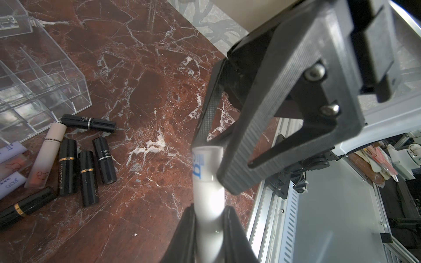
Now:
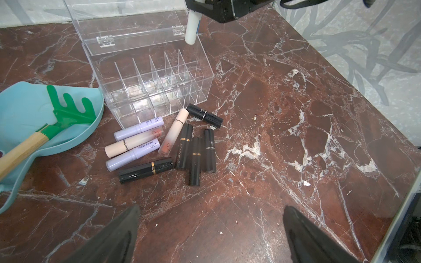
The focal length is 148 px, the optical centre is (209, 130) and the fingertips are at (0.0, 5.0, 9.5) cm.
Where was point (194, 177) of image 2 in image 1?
[89, 196]
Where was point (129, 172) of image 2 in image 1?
out of view
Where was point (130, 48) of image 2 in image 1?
out of view
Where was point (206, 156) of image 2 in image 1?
[101, 168]
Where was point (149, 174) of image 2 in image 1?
[15, 220]
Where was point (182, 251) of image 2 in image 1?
out of view
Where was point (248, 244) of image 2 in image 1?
[165, 230]
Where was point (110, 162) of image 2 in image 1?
out of view
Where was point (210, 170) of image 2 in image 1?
[109, 180]
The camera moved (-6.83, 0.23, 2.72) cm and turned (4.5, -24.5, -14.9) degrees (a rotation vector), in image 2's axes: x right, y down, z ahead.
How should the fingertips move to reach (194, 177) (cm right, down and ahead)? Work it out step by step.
In image 1: (89, 196)
Lens distortion: small
With the camera's turn undone = (89, 196) rotated by (-4.5, 24.5, 14.9) degrees = (158, 174)
Disparity in x = 158 - 194 = -36 px
Pixels from centre = 158 - 209 = -51 px
Depth = (focal length * move right - pixels from centre * move ahead) / disparity = (148 * (-6.83) - (-51) * 2.72) / (-36) = (-1010.84 - (-138.72)) / (-36) = -872.12 / (-36) = 24.2 cm
Right of the camera: about -2.4 cm
Down from the camera: about 7.2 cm
From the fingertips = (right, down, depth) - fingertips = (-2.4, 7.2, 24.2) - (0.0, 5.0, 9.5) = (-2.4, 2.2, 14.7) cm
Between the fingers? no
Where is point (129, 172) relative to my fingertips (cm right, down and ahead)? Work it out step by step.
In image 1: out of view, so can't triangulate
Depth: about 22.1 cm
Right of the camera: about -12.0 cm
Down from the camera: about 5.9 cm
From the fingertips = (right, down, depth) - fingertips = (-12.0, 5.9, 22.1) - (0.0, 5.0, 9.5) = (-12.0, 0.9, 12.6) cm
Between the fingers? no
